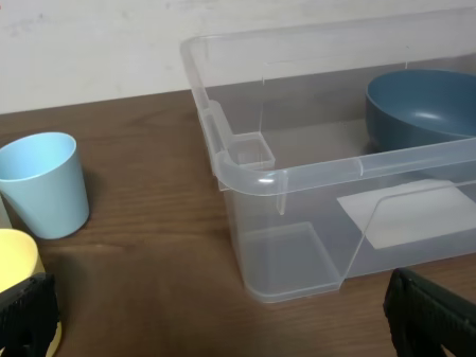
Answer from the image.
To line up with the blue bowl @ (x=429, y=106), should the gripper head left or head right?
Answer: right
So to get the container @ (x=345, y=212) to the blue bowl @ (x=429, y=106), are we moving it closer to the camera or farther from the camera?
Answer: farther
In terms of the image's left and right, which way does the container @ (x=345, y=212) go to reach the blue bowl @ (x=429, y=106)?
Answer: right
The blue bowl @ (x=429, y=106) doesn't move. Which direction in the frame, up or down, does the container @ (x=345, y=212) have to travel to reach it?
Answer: up
